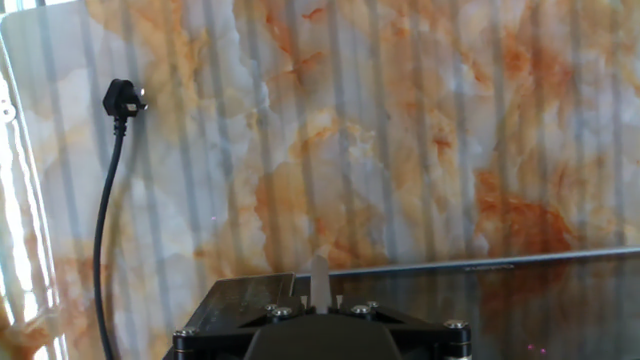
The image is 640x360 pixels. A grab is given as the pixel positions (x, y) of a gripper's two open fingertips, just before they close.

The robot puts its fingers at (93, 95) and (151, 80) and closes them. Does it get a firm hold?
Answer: No

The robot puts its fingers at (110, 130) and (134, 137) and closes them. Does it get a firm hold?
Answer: Yes

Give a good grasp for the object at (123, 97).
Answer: [[92, 160], [139, 179]]

